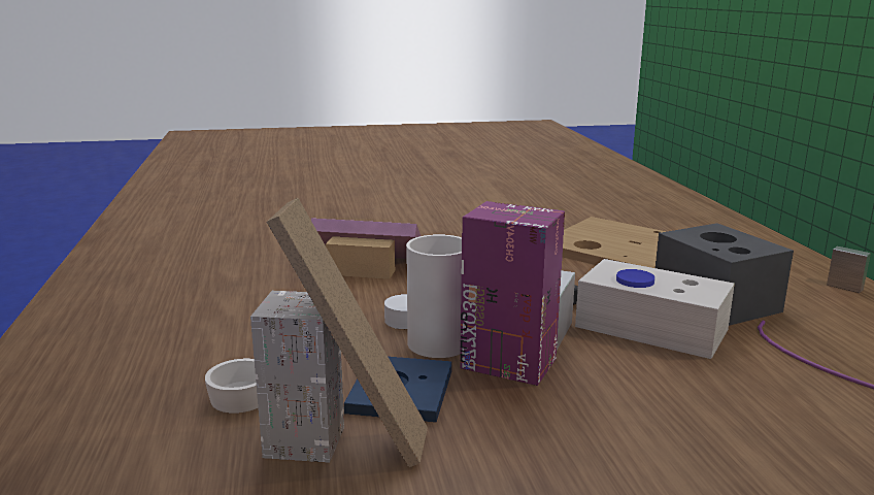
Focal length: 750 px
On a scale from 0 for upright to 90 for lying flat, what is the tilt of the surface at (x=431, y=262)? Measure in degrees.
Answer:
0
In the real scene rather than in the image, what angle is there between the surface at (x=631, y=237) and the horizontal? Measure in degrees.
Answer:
1
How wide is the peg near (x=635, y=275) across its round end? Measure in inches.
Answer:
1.6
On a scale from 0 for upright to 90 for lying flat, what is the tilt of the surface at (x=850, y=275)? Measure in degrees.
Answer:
0
